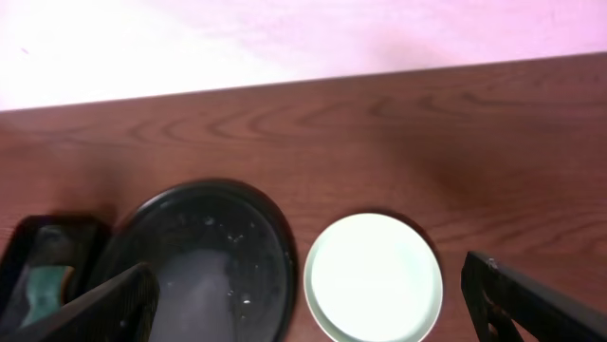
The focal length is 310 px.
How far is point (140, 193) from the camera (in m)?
0.612
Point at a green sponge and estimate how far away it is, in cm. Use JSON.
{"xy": [43, 286], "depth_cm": 52.7}
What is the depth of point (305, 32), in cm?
54.6
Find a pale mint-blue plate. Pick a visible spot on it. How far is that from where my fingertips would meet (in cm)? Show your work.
Where the fingertips would meet: at (300, 283), depth: about 9.5 cm
Pale mint-blue plate: at (373, 277), depth: about 44.3 cm
Forward = object depth - fingertip depth = 44.3 - 9.5 = 34.8 cm
Right of the fingertips: about 10.5 cm
Down from the fingertips: about 12.1 cm
Straight-line distance = sqrt(forward^2 + right^2 + down^2) = sqrt(34.8^2 + 10.5^2 + 12.1^2) = 38.3 cm
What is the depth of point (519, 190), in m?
0.460
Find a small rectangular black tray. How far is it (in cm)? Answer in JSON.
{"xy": [25, 241], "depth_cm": 58.5}
